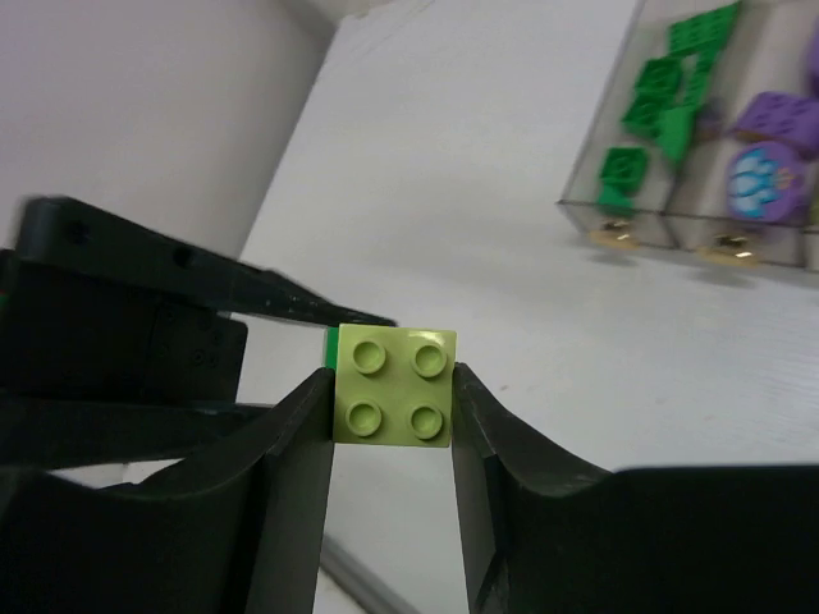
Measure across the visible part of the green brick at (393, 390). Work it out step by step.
Real size ≈ 3.1 cm
Endpoints: (391, 444), (397, 327)
Apparent size = sqrt((397 - 391)^2 + (444 - 327)^2) = 117 px
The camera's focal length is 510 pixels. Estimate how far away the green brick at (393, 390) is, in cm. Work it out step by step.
Distance from the camera = focal length * real size / apparent size = 510 * 3.1 / 117 = 13.5 cm
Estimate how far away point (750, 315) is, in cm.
34.9
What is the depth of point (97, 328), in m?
0.174
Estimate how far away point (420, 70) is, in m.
0.666
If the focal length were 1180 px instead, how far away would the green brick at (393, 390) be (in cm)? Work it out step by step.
Distance from the camera = focal length * real size / apparent size = 1180 * 3.1 / 117 = 31.3 cm
